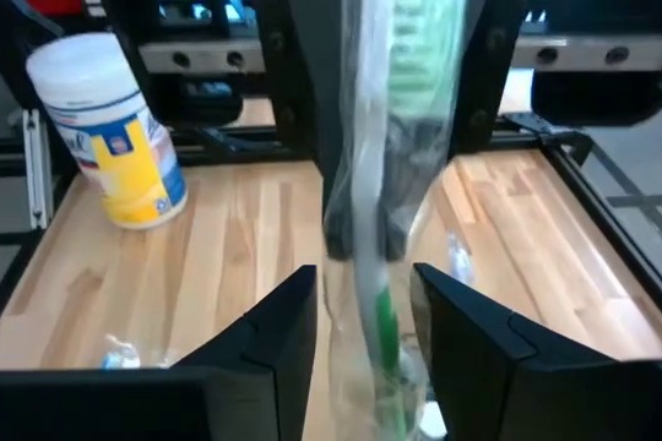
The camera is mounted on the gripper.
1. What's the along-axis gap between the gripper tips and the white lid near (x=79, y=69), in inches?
approximately 11.8 inches
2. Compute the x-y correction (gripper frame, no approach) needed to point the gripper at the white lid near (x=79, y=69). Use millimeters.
left: 250 millimeters, up: 54 millimeters
